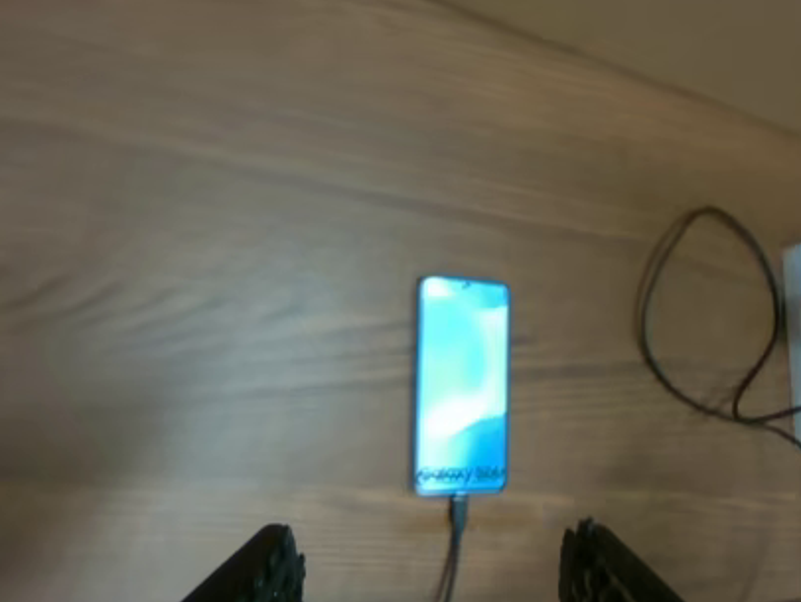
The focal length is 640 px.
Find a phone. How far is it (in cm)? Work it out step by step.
Position in the image: (462, 314)
Edges: (459, 491), (465, 278)
Apparent size = sqrt((465 - 459)^2 + (491 - 278)^2) = 213 px
Actual size: about 15.6 cm
Distance = focal length * actual size / apparent size = 640 * 15.6 / 213 = 46.9 cm
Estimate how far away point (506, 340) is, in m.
0.492
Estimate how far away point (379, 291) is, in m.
0.462
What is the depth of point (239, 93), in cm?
43.2
